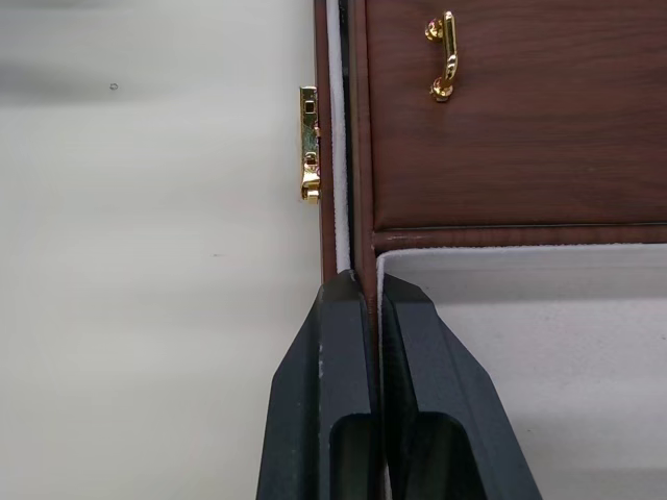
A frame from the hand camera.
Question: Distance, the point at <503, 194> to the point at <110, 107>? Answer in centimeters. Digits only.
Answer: 16.8

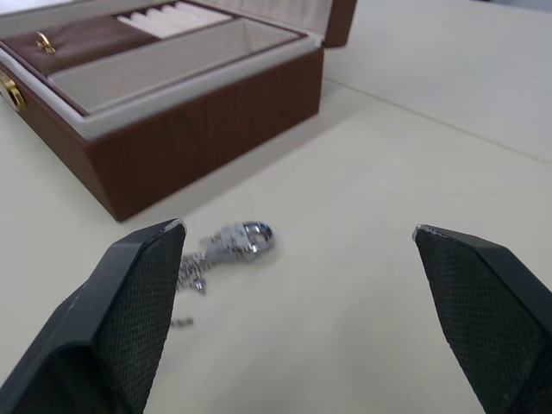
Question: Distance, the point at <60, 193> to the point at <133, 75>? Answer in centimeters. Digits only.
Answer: 8.4

